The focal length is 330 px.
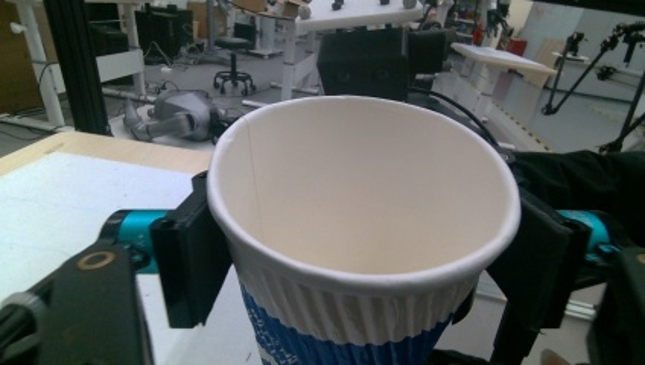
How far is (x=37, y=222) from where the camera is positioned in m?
0.375

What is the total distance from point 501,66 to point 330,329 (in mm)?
2922

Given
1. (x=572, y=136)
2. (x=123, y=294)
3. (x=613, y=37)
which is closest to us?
(x=123, y=294)

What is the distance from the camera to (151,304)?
0.991 ft

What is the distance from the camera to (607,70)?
1.758 m

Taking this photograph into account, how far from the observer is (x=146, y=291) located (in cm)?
31.4

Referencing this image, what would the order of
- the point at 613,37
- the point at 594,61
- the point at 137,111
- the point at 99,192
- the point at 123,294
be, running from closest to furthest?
the point at 123,294 < the point at 99,192 < the point at 613,37 < the point at 594,61 < the point at 137,111

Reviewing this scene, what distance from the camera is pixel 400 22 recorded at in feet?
0.443

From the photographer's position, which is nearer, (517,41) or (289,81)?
(289,81)

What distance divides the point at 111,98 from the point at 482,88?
2.835 metres

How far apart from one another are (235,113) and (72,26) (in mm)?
1081

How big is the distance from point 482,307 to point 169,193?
119.0 cm

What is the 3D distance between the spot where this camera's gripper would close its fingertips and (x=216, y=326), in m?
0.239

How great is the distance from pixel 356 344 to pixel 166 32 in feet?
13.123

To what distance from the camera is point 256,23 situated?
3.550 meters

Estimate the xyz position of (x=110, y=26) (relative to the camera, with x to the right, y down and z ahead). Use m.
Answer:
(-1.653, -1.212, 2.546)

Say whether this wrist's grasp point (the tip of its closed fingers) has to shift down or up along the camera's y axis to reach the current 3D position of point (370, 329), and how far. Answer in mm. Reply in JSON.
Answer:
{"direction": "down", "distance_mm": 20}

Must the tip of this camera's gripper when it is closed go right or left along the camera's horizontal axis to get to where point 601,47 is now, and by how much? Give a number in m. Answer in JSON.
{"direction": "right", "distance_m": 1.419}

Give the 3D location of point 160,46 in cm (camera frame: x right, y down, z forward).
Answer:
(-168.8, -141.5, 341.2)

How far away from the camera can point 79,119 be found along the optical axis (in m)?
1.216

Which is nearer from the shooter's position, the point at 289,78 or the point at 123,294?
the point at 123,294

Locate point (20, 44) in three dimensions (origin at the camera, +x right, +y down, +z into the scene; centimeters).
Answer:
(-181.5, -82.6, 197.3)

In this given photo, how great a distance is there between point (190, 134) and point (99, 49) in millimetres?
1170

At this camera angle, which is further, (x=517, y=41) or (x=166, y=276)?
(x=517, y=41)

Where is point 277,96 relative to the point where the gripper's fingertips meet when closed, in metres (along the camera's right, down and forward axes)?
(-0.431, -0.809, 2.971)

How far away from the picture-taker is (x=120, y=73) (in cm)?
218.6

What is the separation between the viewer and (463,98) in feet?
9.861
